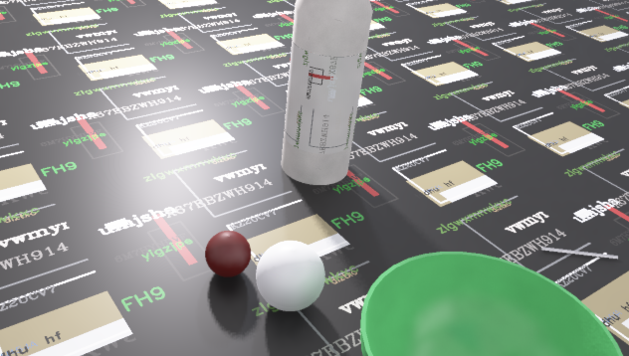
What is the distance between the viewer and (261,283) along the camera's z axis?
1.649ft

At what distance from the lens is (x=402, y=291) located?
490mm

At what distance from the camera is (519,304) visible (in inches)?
19.60

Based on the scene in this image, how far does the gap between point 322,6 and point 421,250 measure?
249 millimetres

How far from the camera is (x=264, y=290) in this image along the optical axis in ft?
1.65

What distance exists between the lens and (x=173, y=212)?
617 millimetres

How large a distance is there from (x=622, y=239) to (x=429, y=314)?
278 mm

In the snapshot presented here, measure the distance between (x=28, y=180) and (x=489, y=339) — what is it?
46.5cm

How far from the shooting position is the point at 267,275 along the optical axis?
0.50 meters

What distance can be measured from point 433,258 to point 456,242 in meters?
0.14

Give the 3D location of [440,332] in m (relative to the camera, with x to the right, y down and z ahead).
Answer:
(0.099, 0.122, 0.504)

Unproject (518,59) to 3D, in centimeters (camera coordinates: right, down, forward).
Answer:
(33.8, -19.8, 104.9)

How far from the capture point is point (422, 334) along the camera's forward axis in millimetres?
499

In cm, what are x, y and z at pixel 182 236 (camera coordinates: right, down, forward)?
(-12.4, 5.4, 58.9)

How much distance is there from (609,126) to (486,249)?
14.69 inches

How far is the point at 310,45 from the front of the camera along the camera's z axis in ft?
1.96

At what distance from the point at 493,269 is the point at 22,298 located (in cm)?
37.6

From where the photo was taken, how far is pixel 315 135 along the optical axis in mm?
648
